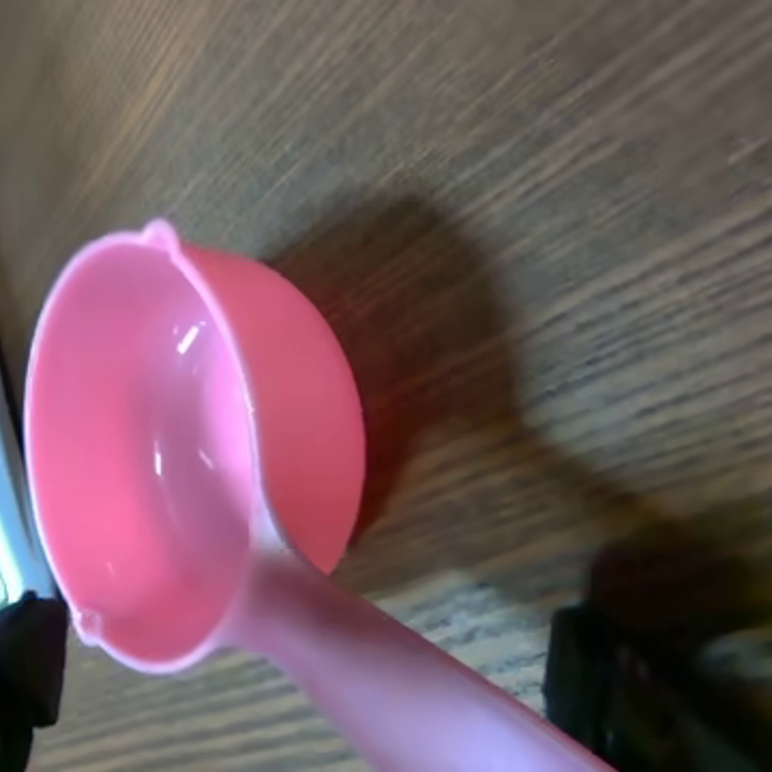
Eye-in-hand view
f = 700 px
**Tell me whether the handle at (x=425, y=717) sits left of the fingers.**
No.

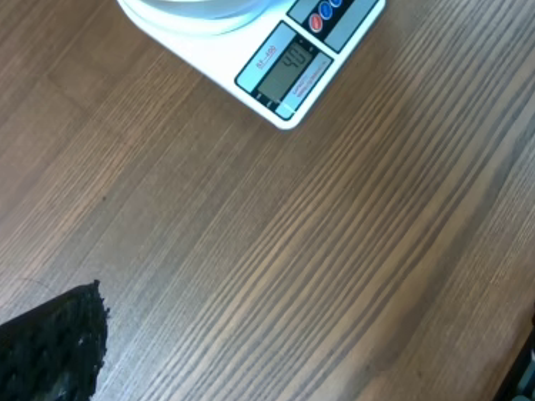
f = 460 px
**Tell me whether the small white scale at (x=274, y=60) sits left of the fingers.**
Yes.

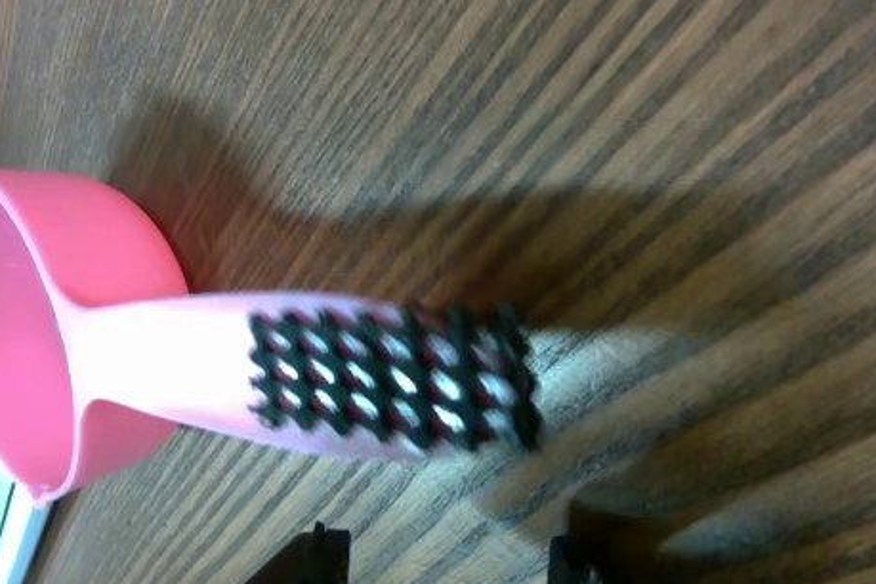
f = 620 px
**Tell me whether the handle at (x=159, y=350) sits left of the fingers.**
Yes.

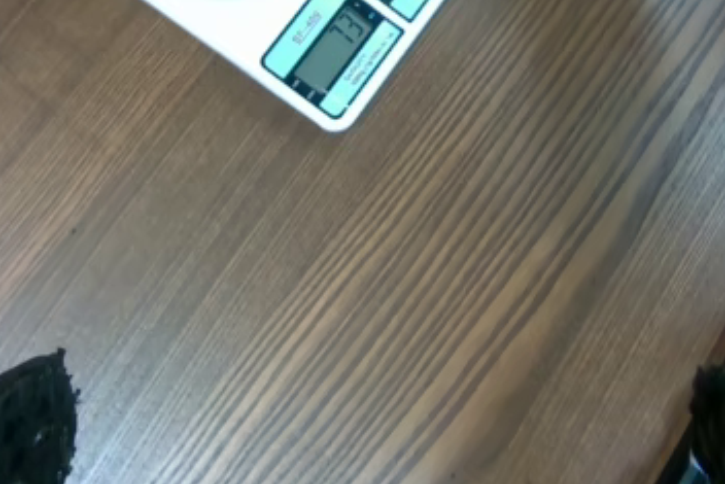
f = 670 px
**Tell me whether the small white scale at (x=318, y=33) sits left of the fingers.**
Yes.

